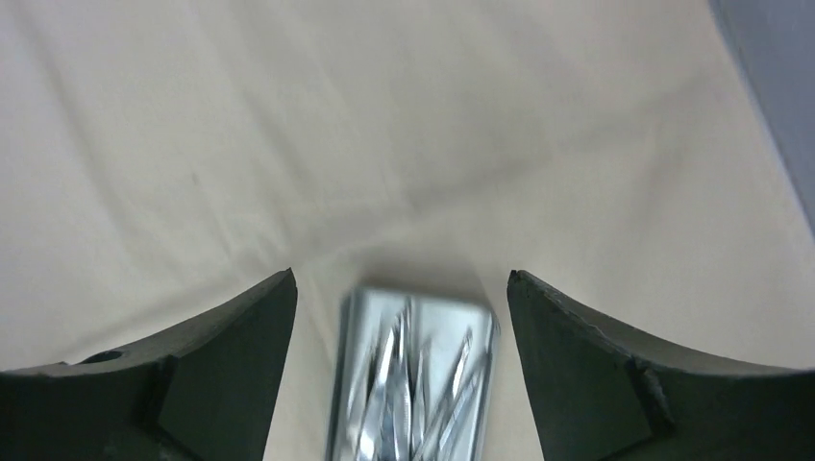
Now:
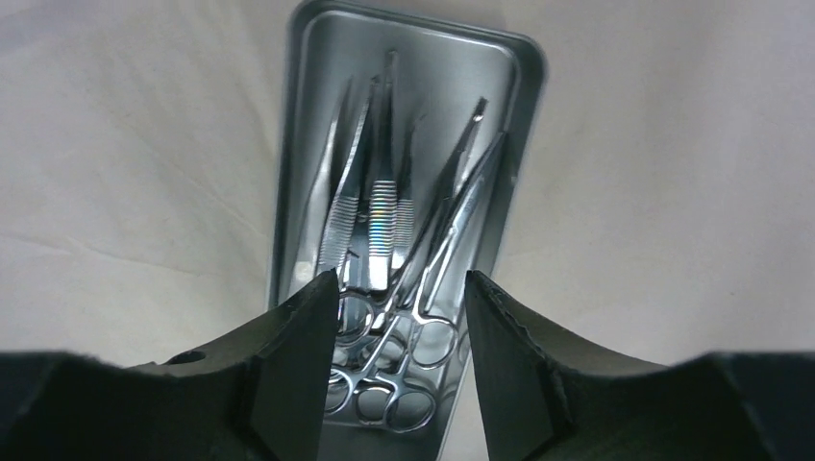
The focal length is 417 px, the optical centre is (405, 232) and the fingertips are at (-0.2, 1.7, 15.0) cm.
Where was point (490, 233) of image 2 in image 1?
[481, 425]
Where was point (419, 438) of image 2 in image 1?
out of view
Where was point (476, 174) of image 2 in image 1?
[466, 384]
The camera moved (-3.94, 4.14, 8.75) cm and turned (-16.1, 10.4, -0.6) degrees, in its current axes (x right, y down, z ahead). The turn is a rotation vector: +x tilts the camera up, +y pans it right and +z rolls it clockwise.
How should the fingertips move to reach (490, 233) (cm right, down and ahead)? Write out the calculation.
Match in image 1: (481, 425)
Lens distortion: small
Corrected for the turn = (481, 425) rotated by (16.1, -10.4, 0.6) degrees = (400, 294)
Disparity in x = 400 - 490 = -90 px
Pixels from centre = 400 - 405 = -5 px
Depth = (focal length × move right - pixels from centre × move ahead) / disparity = (417 × (-3.94) - (-5) × 8.75) / (-90) = (-1642.98 - (-43.75)) / (-90) = -1599.23 / (-90) = 17.8 cm
Right of the camera = (x - centre x) × depth / focal length = (490 - 405) × 17.8 / 417 = 3.6 cm
Down from the camera = (y - centre y) × depth / focal length = (233 - 232) × 17.8 / 417 = 0.0 cm
From the fingertips = (right, down, depth) - fingertips = (3.6, 0.0, 17.8) - (-0.2, 1.7, 15.0) = (3.8, -1.7, 2.8) cm
Between the fingers? no
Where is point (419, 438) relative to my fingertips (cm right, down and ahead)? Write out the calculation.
Match in image 1: out of view, so can't triangulate
Depth by eye ≈ 22.8 cm
Right of the camera = (x - centre x) × depth / focal length = (419 - 405) × 22.8 / 417 = 0.8 cm
Down from the camera = (y - centre y) × depth / focal length = (438 - 232) × 22.8 / 417 = 11.3 cm
From the fingertips = (right, down, depth) - fingertips = (0.8, 11.3, 22.8) - (-0.2, 1.7, 15.0) = (1.0, 9.6, 7.8) cm
Between the fingers? no
